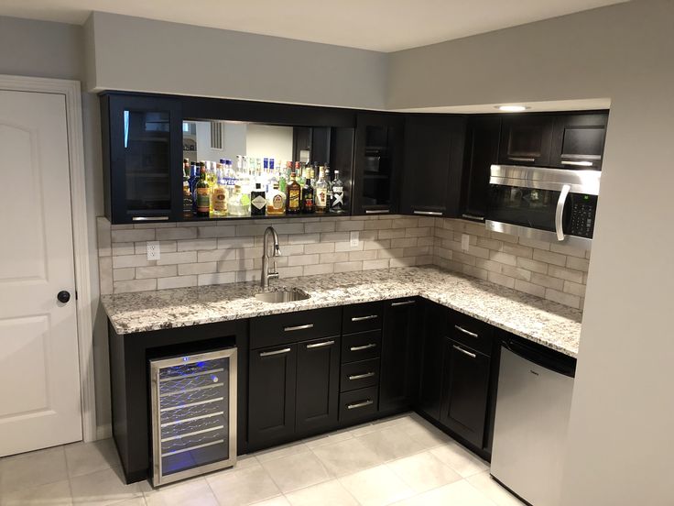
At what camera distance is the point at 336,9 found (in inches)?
95.6

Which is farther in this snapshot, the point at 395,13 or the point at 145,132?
the point at 145,132

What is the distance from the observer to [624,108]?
213 cm

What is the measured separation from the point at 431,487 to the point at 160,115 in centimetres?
257

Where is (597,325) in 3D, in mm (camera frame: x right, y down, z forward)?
(1078, 301, 2281)

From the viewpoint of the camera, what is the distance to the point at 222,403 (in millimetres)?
3158

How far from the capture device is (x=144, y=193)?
3059 mm

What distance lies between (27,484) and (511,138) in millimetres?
3391

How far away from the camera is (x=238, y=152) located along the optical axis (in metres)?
3.49

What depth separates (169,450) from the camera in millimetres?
3051

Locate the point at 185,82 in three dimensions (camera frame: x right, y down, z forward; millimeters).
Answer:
(-807, -910, 2936)

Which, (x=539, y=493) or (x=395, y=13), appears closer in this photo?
(x=395, y=13)

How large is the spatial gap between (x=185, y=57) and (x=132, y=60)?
27 cm

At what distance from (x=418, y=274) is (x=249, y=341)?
5.08 ft

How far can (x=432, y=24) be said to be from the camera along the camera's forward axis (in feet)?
8.70

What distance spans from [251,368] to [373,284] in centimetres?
108

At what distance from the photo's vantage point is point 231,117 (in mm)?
3174

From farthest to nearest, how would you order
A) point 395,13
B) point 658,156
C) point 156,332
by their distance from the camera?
point 156,332
point 395,13
point 658,156

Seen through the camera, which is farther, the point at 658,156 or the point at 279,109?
the point at 279,109

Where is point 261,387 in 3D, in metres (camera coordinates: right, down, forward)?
(-0.45, 0.80, 3.30)

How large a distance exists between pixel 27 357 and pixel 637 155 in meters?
3.32

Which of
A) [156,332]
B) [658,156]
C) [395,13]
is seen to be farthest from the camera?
[156,332]

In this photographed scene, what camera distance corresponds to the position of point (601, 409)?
228 centimetres
